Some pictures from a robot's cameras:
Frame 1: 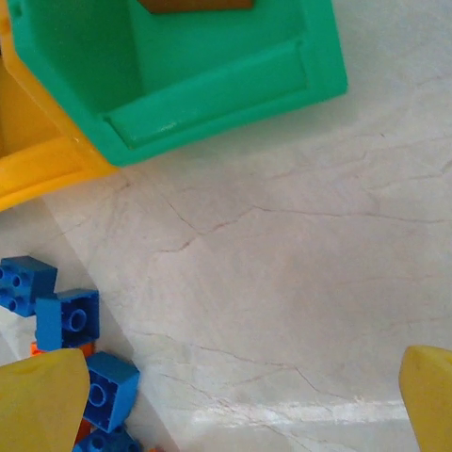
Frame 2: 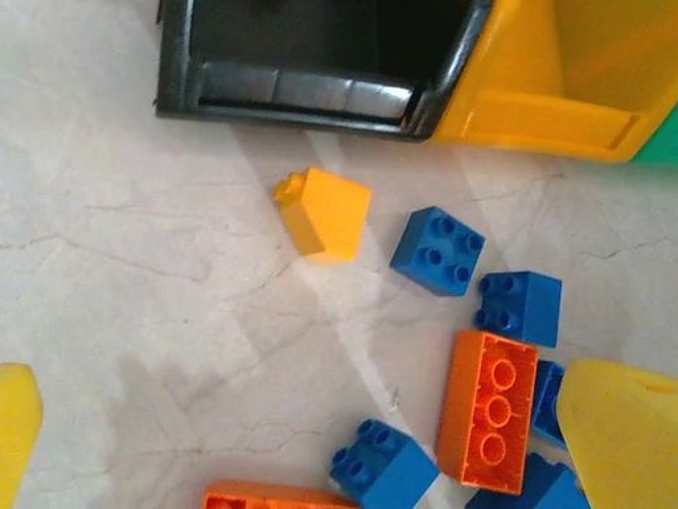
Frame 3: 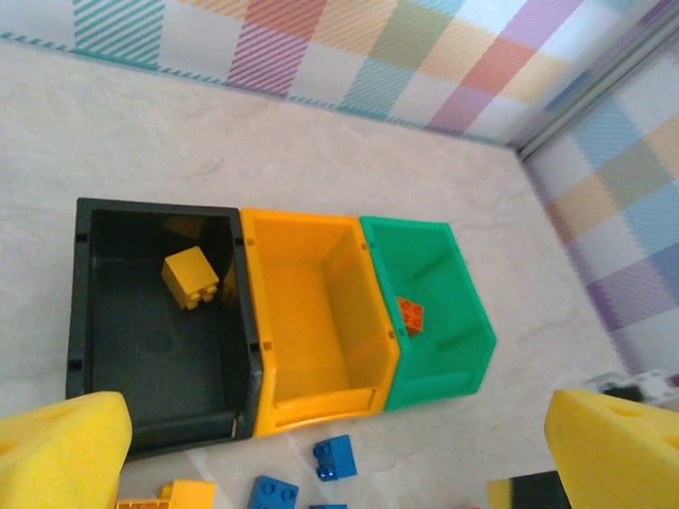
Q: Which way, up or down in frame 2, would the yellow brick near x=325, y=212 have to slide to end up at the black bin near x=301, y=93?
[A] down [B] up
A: B
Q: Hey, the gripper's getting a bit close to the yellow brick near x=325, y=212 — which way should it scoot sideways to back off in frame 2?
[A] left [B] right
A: A
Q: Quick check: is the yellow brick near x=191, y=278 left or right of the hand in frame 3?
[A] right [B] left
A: B
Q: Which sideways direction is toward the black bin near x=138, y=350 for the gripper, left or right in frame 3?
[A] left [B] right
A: A
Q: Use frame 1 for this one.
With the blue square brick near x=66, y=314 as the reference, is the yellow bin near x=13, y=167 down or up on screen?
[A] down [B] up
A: B
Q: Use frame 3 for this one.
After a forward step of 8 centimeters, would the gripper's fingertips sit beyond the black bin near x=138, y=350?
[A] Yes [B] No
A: B
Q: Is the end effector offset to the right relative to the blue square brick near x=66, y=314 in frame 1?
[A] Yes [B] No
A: A
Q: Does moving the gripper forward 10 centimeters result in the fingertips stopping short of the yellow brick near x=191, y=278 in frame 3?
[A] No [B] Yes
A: B
